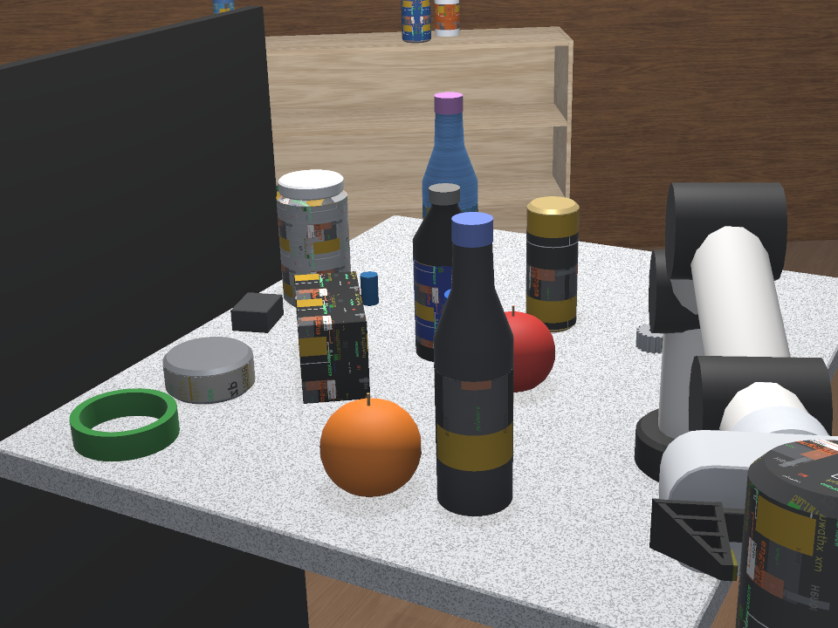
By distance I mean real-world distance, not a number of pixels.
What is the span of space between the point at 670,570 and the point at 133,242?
0.859 meters

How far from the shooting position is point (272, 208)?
1.719 meters

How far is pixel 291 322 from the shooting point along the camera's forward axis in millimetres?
1284

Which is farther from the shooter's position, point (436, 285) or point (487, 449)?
point (436, 285)

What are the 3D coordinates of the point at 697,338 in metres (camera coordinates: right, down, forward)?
(0.213, 0.019, 0.912)

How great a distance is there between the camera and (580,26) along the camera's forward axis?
12.569ft

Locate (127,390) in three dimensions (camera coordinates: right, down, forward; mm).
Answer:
(-266, 69, 1084)

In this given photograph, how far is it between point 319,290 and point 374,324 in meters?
0.133

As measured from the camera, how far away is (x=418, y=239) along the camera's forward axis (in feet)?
3.764

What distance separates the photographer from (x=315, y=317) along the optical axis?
109.0cm

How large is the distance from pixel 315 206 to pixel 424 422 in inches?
12.30

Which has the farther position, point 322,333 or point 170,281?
point 170,281

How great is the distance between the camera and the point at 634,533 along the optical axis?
891 mm

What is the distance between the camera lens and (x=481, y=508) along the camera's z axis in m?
0.915

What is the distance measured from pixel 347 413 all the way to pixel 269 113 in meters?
0.843

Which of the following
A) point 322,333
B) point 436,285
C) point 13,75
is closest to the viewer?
point 322,333

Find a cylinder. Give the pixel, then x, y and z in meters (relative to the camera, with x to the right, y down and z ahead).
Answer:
(369, 288), at (-0.054, -0.028, 1.314)

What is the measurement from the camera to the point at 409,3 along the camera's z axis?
2.655m
